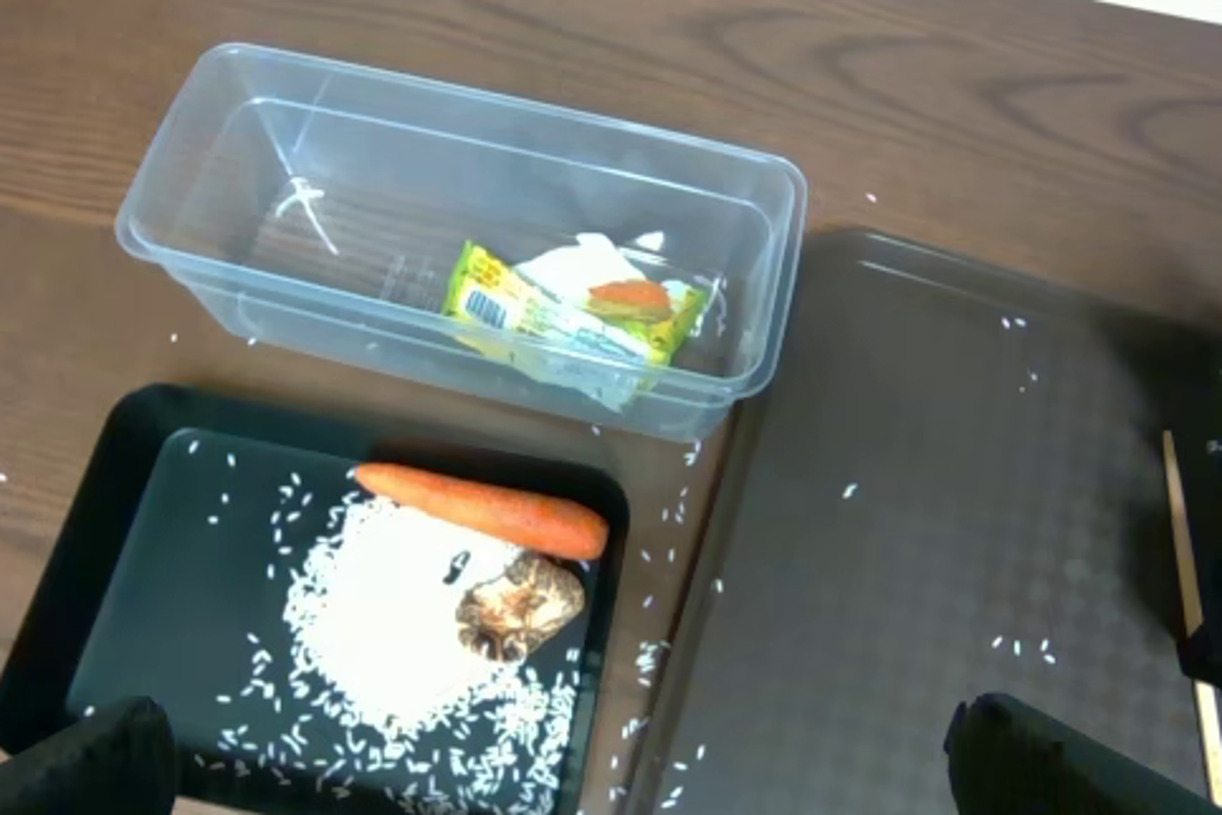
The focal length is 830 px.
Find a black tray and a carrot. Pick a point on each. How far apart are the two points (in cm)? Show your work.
Black tray: pixel (170, 613), depth ≈ 41.8 cm
Carrot: pixel (530, 520), depth ≈ 41.3 cm
Difference across the image ≈ 19.0 cm
Depth difference = 41.8 - 41.3 = 0.5 cm
Distance = sqrt(difference across the image^2 + depth difference^2) = sqrt(19.0^2 + 0.5^2) = 19.0 cm
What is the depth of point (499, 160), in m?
0.455
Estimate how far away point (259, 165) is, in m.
0.475
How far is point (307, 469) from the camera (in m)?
0.443
